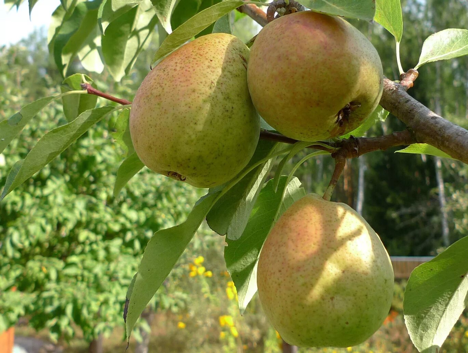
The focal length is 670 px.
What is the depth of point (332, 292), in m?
0.287
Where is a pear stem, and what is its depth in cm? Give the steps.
Position in the image: (335, 174)
Edges: (327, 200), (343, 150)
Apparent size = √((343 − 327)² + (200 − 150)²) = 52 px
True size ≈ 2.6 cm
Depth = focal length × true size / apparent size = 670 × 2.6 / 52 = 33.5 cm
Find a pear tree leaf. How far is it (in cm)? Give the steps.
Position in the image: (163, 259)
Edges: (126, 336), (208, 192)
Apparent size = √((208 − 126)² + (336 − 192)²) = 166 px
True size ≈ 8.0 cm
Depth = focal length × true size / apparent size = 670 × 8.0 / 166 = 32.3 cm
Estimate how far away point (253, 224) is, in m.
0.390
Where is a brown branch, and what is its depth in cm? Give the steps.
Position in the image: (104, 95)
Edges: (81, 86), (131, 103)
Apparent size = √((131 − 81)² + (103 − 86)²) = 53 px
True size ≈ 3.1 cm
Depth = focal length × true size / apparent size = 670 × 3.1 / 53 = 39.2 cm
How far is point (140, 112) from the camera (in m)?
0.300
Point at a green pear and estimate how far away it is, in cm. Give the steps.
Position in the image: (197, 113)
Edges: (180, 179), (216, 33)
Apparent size = √((216 − 180)² + (179 − 33)²) = 150 px
True size ≈ 6.6 cm
Depth = focal length × true size / apparent size = 670 × 6.6 / 150 = 29.5 cm
